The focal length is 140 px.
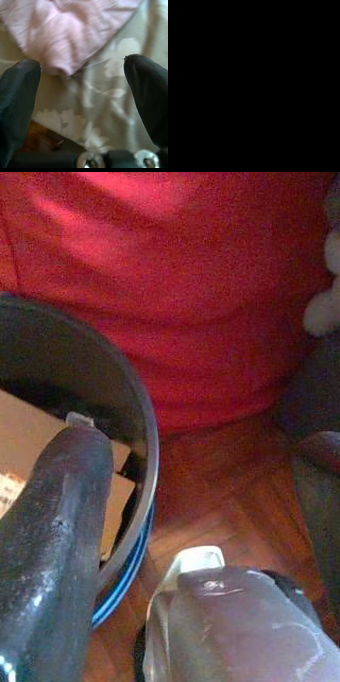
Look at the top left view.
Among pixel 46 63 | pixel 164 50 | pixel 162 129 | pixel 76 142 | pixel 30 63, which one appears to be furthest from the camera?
pixel 76 142

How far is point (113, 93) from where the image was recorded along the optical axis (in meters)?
0.135

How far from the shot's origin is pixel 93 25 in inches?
4.22

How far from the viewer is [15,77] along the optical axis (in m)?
0.063

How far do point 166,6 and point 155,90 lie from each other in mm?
111

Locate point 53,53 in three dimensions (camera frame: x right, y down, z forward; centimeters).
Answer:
(-2.3, -2.3, 10.4)

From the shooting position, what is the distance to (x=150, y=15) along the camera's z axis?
133mm

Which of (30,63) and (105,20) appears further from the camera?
(105,20)

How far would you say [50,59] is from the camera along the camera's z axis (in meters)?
0.104

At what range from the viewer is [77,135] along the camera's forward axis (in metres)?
0.153

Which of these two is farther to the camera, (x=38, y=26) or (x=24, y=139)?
(x=38, y=26)

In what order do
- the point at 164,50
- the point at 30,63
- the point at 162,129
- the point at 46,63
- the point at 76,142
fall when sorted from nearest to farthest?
the point at 162,129 → the point at 30,63 → the point at 46,63 → the point at 164,50 → the point at 76,142

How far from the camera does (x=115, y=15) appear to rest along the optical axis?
0.362ft

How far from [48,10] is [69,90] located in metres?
0.071

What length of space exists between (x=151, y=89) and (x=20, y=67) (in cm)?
6.6

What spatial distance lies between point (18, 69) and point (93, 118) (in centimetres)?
9.3

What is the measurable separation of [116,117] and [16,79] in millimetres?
103

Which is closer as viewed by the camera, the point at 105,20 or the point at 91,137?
the point at 105,20

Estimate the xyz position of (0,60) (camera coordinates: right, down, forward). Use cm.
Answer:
(-8.4, -2.4, 14.1)

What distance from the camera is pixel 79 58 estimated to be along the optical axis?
10.5cm

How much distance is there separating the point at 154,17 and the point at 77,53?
0.284 ft

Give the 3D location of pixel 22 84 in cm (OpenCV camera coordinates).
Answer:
(-2.8, 0.0, 6.3)

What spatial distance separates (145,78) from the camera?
7.2 cm
